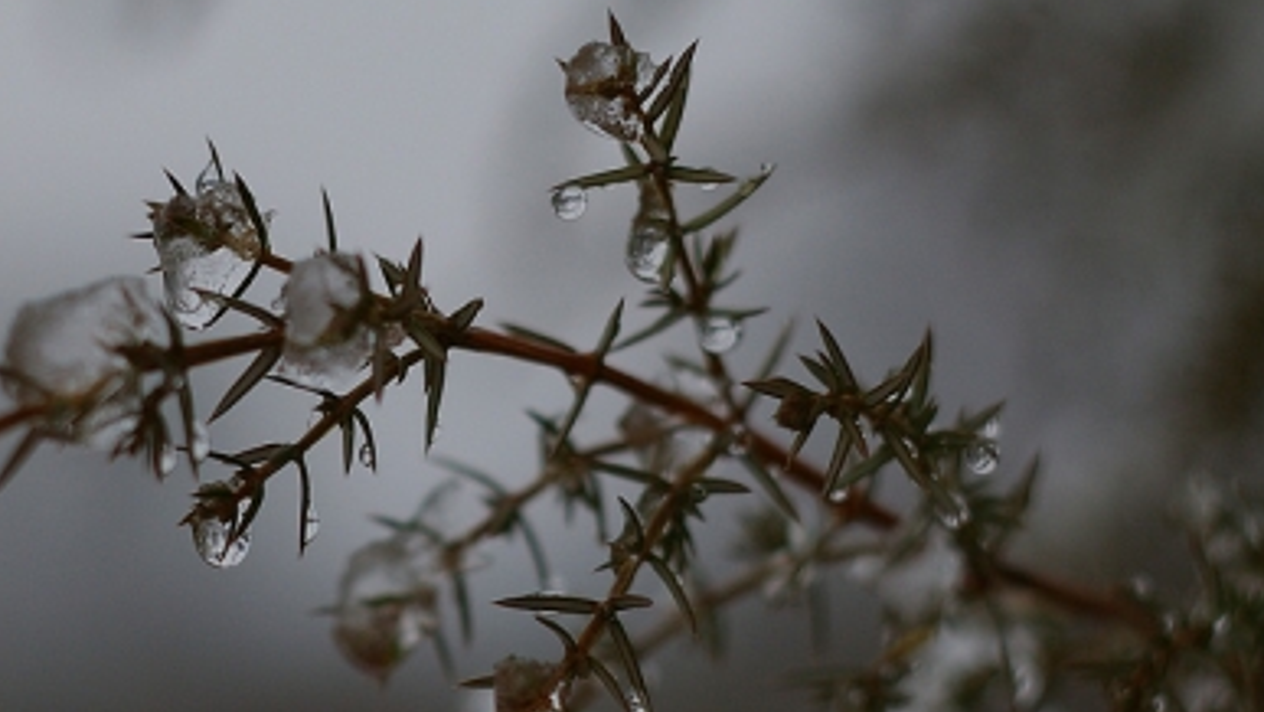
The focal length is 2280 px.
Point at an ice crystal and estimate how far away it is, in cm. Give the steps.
Pixel: (80, 341)
Endpoints: (11, 380), (151, 302)
Size in pixels = √((151 - 11)² + (380 - 302)²) = 160 px
Actual size ≈ 1.2 cm
Distance = focal length × actual size / size in pixels = 2280 × 1.2 / 160 = 17.1 cm
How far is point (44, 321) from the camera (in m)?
0.170
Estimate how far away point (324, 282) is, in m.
0.174
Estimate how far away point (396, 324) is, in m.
0.181
